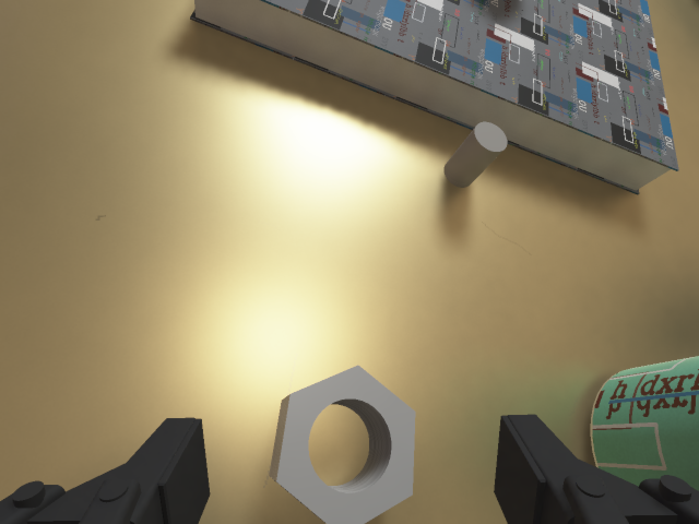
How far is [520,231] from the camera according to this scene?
0.193 metres

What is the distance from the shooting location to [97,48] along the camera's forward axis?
0.555ft

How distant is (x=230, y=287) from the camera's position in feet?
0.479

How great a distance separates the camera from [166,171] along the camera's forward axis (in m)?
0.156

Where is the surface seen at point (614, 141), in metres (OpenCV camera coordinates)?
(0.128, -0.058, 0.201)

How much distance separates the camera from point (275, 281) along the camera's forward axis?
0.496 feet

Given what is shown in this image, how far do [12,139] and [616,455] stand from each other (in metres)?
0.238

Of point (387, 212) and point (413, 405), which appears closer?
point (413, 405)

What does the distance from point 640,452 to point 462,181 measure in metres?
0.121

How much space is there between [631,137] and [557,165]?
35 millimetres

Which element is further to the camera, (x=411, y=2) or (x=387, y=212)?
(x=411, y=2)

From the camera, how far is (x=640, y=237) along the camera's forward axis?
0.701 ft

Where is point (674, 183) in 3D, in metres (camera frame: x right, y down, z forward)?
(0.187, -0.045, 0.239)

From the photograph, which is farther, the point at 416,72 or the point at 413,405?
the point at 416,72

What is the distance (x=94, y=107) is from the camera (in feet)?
0.520

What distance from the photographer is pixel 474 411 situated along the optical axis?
153 millimetres

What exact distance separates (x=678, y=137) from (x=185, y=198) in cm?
29.2

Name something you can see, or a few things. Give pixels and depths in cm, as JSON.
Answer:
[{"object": "nut", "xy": [382, 459], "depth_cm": 12.3}, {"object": "cap", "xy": [475, 154], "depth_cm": 17.3}]
